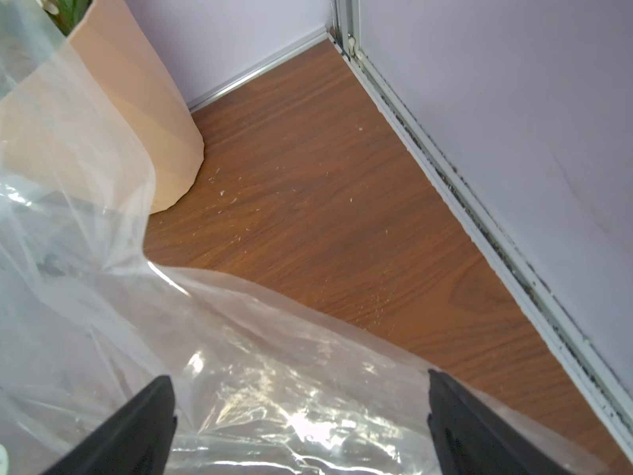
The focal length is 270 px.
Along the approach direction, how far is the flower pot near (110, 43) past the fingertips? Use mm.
209 millimetres
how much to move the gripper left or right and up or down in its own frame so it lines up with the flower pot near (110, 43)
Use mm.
154 millimetres to the left; 126 millimetres up
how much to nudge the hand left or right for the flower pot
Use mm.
154 millimetres to the left
